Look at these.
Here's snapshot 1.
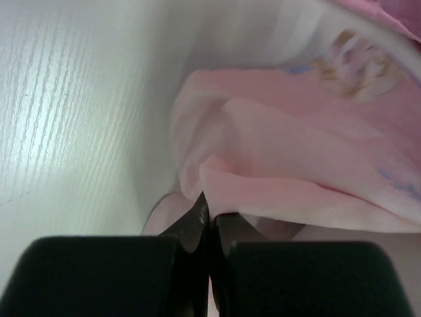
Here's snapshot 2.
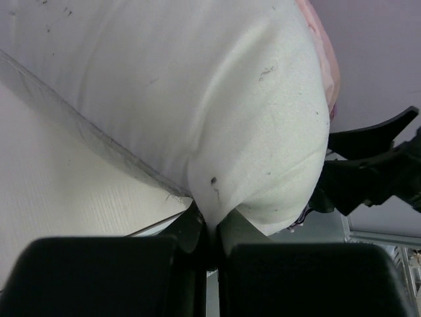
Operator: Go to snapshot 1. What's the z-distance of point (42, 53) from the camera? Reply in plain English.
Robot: Estimated at 19.0cm.
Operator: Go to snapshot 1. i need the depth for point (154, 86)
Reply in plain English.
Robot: I'd say 22.5cm.
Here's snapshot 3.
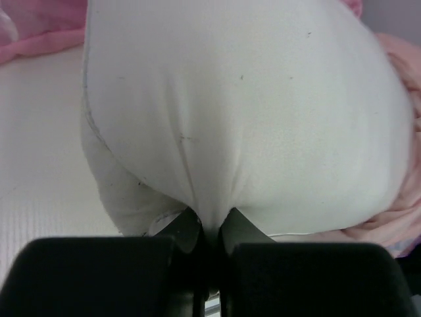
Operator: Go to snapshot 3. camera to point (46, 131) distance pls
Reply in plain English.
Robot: 31.8cm from the camera.
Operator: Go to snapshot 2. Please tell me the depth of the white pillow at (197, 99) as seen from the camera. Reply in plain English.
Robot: About 12.2cm.
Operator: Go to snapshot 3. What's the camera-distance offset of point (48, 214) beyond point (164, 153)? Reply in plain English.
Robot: Looks like 19.9cm.
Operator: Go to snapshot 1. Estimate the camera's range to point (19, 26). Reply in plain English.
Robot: Around 18.0cm.
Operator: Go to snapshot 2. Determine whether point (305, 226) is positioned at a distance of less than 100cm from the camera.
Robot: yes
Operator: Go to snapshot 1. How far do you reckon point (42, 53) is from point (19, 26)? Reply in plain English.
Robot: Around 2.0cm.
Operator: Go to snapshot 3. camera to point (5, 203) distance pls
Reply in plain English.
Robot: The camera is 28.3cm from point (5, 203).
